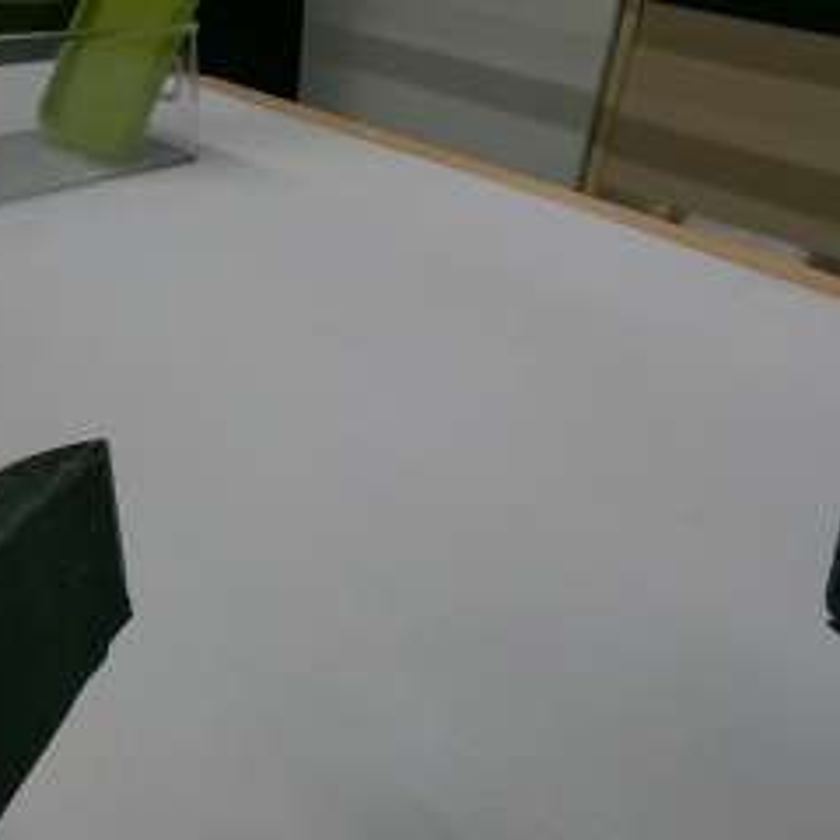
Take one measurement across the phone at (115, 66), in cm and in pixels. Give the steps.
Actual span ≈ 5.2 cm
Opposite edges: (66, 46), (160, 84)
Span in pixels = √((160 − 66)² + (84 − 46)²) = 101 px
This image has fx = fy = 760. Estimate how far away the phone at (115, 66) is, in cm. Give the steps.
Distance = focal length × actual span / span in pixels = 760 × 5.2 / 101 = 39.1 cm
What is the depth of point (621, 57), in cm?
139.2
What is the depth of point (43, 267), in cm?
32.3
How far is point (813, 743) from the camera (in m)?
0.169
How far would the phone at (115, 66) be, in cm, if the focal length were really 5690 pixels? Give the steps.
Distance = focal length × actual span / span in pixels = 5690 × 5.2 / 101 = 293.0 cm
